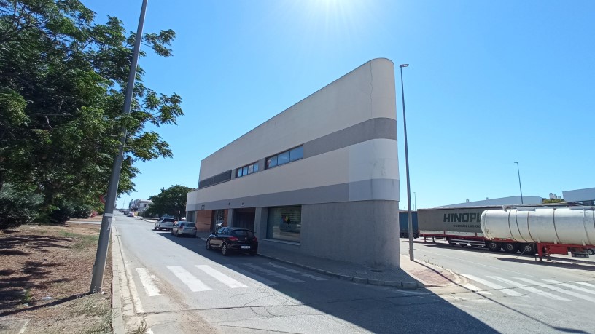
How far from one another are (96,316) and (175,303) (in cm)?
166

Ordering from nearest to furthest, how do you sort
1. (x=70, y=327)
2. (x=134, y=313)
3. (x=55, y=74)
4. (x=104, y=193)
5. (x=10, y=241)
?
(x=70, y=327) → (x=134, y=313) → (x=55, y=74) → (x=10, y=241) → (x=104, y=193)

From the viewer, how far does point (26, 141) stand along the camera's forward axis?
6.71 meters

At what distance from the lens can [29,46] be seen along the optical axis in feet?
24.0

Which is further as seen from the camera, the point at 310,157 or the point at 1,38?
the point at 310,157

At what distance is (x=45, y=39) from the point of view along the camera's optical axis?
7.88 m

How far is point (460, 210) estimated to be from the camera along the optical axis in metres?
26.5

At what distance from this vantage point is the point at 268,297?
7785 mm

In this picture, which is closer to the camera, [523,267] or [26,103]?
[26,103]

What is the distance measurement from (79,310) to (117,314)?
3.12ft

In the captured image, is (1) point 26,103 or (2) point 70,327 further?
(1) point 26,103

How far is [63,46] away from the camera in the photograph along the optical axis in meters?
8.10

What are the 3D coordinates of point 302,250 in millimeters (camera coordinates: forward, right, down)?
(17219, 313, 4792)

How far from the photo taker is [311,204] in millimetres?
17250

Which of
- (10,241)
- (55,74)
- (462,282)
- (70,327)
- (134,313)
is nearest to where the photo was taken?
(70,327)

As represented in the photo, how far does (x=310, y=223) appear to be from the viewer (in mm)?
17078

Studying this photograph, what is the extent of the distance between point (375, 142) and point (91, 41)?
11381 millimetres

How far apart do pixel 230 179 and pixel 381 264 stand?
19.7 m

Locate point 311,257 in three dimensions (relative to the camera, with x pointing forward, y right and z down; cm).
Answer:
(1583, 75, 479)

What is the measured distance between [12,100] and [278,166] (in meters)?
16.0

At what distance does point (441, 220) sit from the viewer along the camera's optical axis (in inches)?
1118

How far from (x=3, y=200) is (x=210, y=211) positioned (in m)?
18.9

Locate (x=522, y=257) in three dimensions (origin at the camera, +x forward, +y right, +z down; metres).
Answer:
(20.52, 15.32, 6.16)
